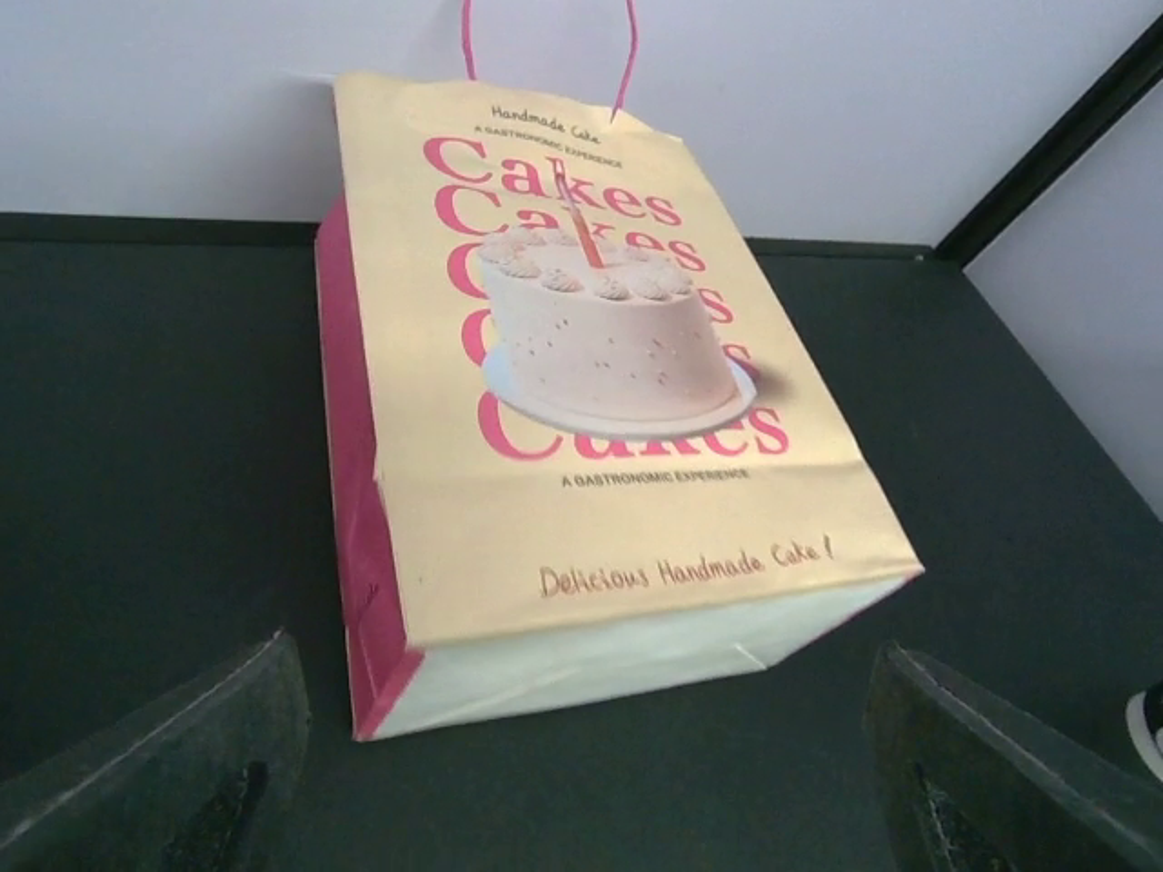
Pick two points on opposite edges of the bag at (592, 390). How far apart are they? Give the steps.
True size ≈ 29.1 cm
Edge pixels: (542, 94), (644, 689)
Size in the image = sqrt((644 - 542)^2 + (689 - 94)^2) = 604 px
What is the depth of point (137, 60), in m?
0.33
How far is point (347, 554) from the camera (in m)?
0.28
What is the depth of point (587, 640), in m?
0.23
